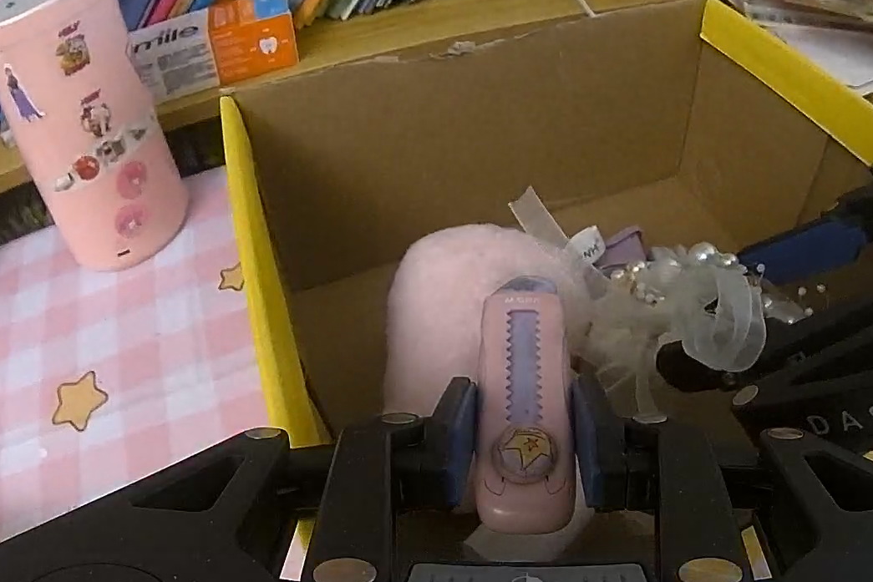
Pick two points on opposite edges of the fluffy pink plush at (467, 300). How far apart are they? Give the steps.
Actual size ≈ 7.2 cm
Edge pixels: (387, 348), (556, 248)
Apparent size = √((556 - 387)² + (348 - 248)²) = 196 px
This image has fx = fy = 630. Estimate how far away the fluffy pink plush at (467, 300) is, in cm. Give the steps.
Depth = focal length · actual size / apparent size = 630 · 7.2 / 196 = 23.1 cm
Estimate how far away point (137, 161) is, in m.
0.29
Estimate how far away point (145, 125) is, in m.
0.29
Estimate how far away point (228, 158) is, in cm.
19.2
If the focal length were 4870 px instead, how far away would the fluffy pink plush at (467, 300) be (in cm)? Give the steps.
Depth = focal length · actual size / apparent size = 4870 · 7.2 / 196 = 178.9 cm
